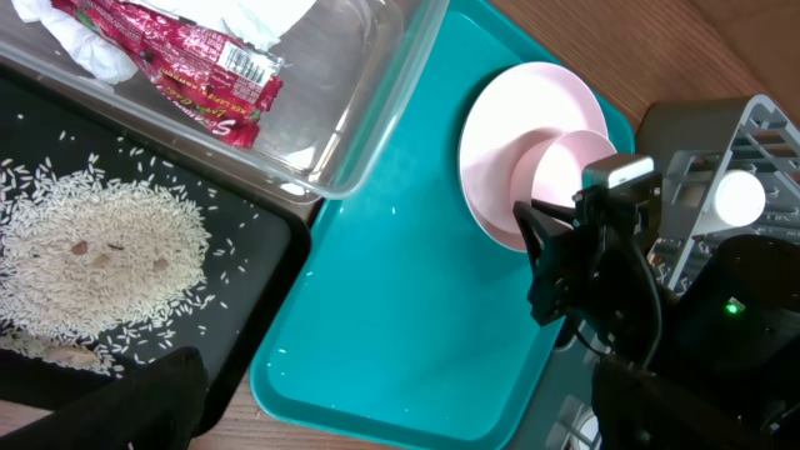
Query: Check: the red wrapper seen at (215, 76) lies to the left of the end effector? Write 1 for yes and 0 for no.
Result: 1
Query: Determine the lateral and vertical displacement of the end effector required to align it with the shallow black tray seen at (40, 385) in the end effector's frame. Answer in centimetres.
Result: Move 25.7cm left and 15.6cm down.
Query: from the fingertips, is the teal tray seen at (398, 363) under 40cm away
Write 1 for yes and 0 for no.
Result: 1
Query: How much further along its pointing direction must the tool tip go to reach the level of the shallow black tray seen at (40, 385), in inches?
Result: Something like 5.3in.
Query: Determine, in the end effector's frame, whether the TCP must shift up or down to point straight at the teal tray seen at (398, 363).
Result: Go down.
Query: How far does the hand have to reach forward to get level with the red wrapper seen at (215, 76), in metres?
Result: Approx. 0.218m.
